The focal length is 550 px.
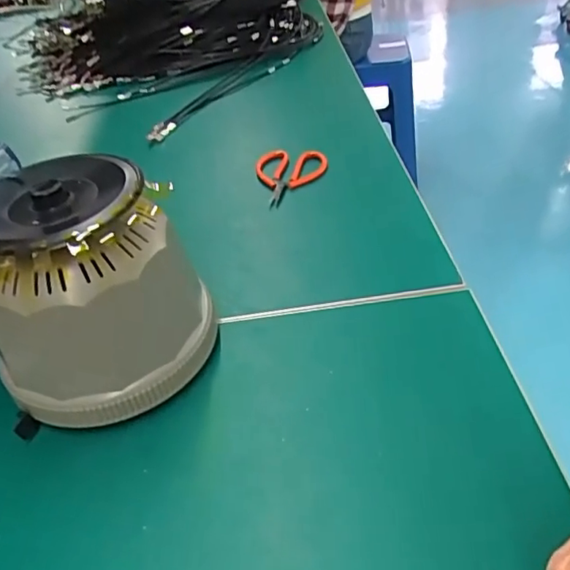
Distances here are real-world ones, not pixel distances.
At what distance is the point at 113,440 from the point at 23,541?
78 mm

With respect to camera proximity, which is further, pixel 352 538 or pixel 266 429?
pixel 266 429

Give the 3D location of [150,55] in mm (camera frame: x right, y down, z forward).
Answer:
(-239, -408, 983)

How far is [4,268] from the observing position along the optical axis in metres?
0.336

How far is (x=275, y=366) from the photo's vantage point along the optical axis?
41.6 cm

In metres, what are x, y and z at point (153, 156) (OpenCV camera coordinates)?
(-0.180, -0.176, 0.753)

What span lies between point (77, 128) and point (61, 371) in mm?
486

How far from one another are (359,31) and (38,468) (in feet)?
5.174

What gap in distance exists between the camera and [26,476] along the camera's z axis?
0.369 m

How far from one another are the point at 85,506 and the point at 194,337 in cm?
12.9

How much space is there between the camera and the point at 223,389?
405 mm

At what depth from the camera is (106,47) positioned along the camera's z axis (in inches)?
38.37

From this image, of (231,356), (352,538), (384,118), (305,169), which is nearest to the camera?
(352,538)

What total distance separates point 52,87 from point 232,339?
753 mm

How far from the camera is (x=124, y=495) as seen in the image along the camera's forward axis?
35.1cm

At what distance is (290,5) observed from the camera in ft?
3.366

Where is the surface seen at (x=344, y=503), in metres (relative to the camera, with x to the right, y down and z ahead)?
(0.037, 0.135, 0.335)

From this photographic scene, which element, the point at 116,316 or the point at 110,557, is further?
the point at 116,316

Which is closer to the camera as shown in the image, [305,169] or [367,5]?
[305,169]

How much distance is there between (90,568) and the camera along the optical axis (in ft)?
1.047

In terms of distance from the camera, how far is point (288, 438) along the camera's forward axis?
0.375 metres

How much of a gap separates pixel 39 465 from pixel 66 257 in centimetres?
14.9

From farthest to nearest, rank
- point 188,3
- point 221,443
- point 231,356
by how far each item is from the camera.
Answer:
point 188,3 > point 231,356 > point 221,443
